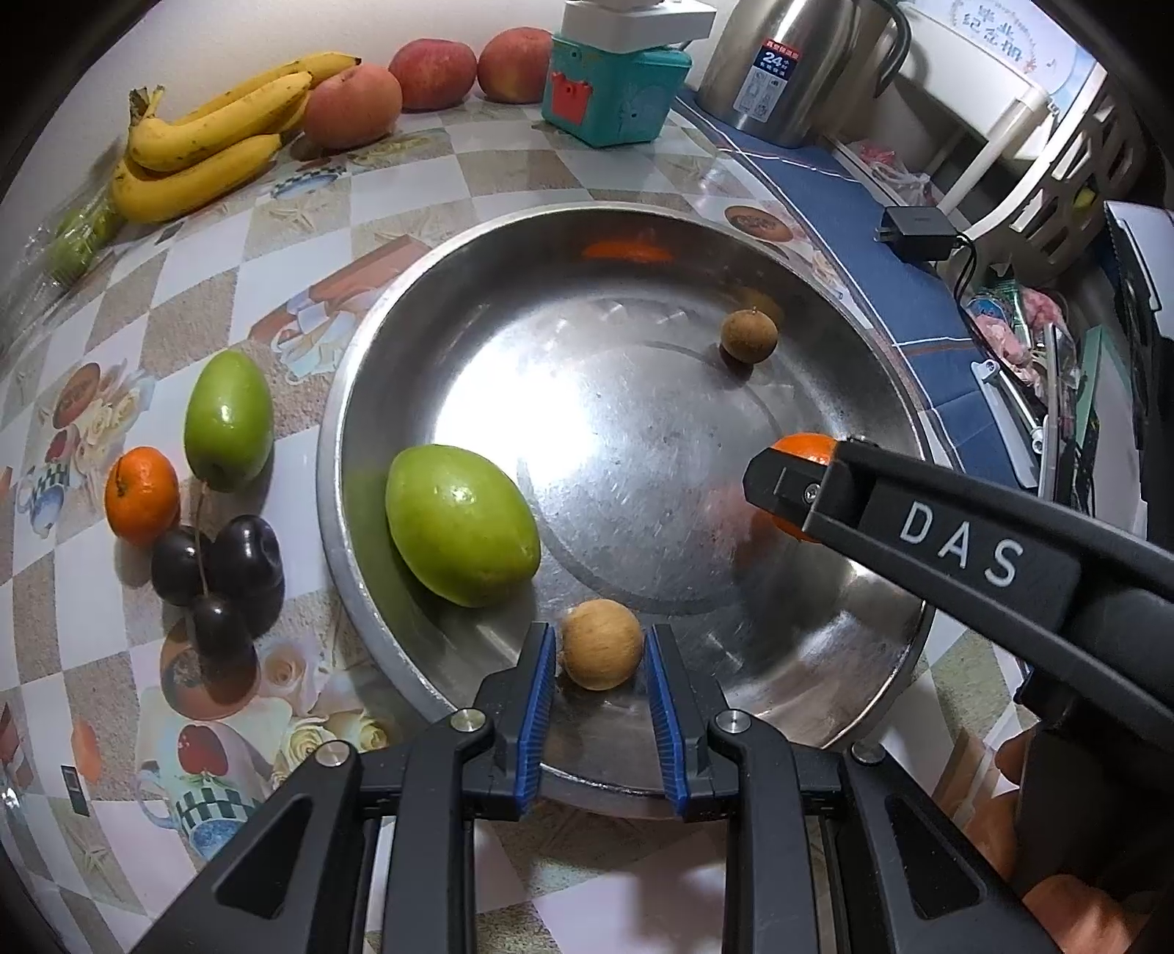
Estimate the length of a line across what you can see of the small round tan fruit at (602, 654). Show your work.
Actual size ≈ 2.7 cm
Edges: (602, 599), (602, 691)
Size in pixels = 691 - 599 = 92 px
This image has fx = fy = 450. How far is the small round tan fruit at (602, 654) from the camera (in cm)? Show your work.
Distance = focal length × actual size / size in pixels = 450 × 2.7 / 92 = 13.2 cm
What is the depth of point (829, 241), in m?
0.256
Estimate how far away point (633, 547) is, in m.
0.156
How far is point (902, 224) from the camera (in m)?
0.259
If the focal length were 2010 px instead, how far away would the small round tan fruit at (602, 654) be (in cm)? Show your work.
Distance = focal length × actual size / size in pixels = 2010 × 2.7 / 92 = 59.0 cm
